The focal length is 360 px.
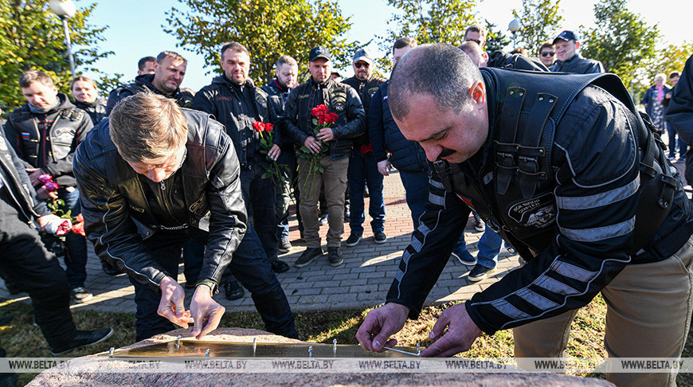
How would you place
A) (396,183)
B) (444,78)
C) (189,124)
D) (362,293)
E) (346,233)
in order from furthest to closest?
1. (396,183)
2. (346,233)
3. (362,293)
4. (189,124)
5. (444,78)

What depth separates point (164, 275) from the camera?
2.16 meters

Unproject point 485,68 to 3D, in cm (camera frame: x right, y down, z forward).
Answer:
(63, -56, 162)

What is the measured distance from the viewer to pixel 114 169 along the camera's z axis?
2.15 metres

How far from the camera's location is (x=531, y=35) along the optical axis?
2150cm

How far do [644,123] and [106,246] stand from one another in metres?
2.98

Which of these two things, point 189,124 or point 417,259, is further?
point 189,124

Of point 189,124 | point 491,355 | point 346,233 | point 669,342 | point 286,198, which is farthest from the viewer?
point 346,233

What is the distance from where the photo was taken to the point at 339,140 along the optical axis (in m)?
4.53

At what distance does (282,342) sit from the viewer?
174 centimetres

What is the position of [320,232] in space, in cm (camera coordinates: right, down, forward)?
(-44, 66, 613)

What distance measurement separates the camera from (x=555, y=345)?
201cm

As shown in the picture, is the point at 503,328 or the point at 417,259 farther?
the point at 417,259

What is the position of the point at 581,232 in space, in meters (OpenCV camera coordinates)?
(0.87, 0.15, 1.34)

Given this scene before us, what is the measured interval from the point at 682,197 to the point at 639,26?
34.9 m

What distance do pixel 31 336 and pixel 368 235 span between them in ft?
13.4

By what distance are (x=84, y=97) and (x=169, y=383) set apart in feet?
18.0

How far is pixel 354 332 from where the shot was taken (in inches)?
120

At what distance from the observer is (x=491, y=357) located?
8.64 feet

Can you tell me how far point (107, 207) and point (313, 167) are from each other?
100 inches

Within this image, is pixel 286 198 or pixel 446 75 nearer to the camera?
pixel 446 75

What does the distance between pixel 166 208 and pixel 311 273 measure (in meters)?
2.31

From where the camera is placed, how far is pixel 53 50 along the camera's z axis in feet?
32.1
